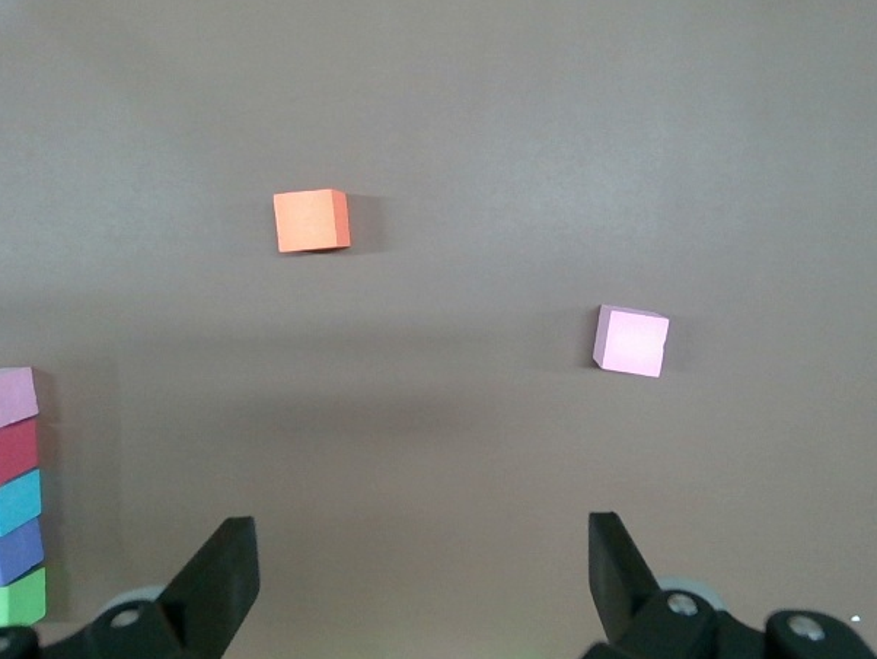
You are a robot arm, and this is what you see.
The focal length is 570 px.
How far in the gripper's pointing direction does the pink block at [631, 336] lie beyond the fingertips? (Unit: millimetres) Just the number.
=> 409
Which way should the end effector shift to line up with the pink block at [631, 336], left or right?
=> right
